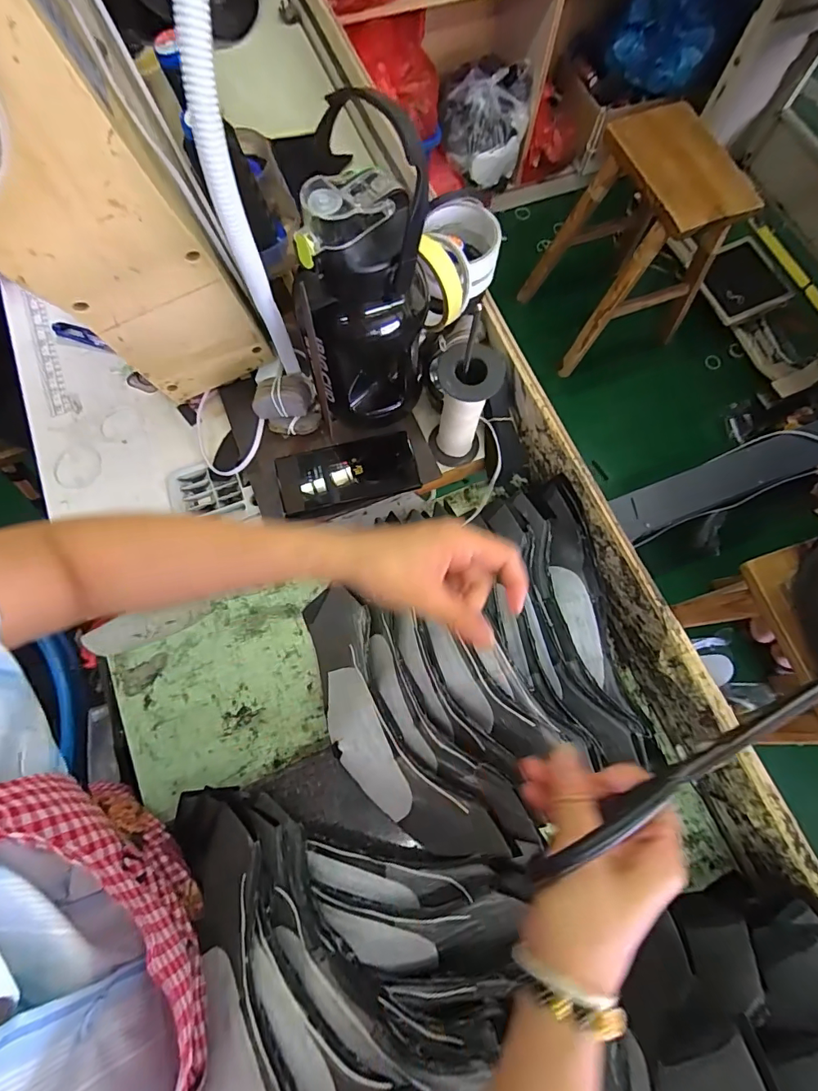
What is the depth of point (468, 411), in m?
0.44
